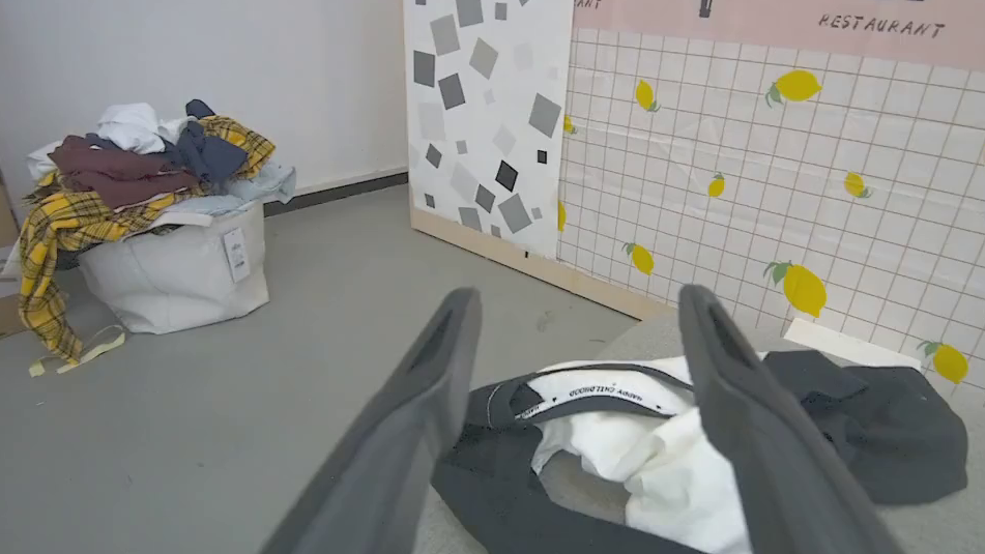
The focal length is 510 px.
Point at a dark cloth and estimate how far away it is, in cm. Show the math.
Position in the image: (129, 177)
Endpoints: (115, 208), (127, 151)
Apparent span = sqrt((127 - 115)^2 + (208 - 151)^2) = 58 px
True span: about 11.1 cm
Depth = focal length * true span / apparent span = 510 * 11.1 / 58 = 97.6 cm
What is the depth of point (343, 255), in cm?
149.9
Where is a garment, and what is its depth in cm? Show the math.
Position in the image: (129, 125)
Endpoints: (96, 131), (158, 127)
Apparent span = sqrt((158 - 96)^2 + (131 - 127)^2) = 62 px
True span: about 12.0 cm
Depth = focal length * true span / apparent span = 510 * 12.0 / 62 = 98.7 cm
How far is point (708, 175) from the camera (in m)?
1.014
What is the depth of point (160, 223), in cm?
99.9
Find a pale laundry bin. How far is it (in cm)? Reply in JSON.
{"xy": [180, 281], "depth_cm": 108.2}
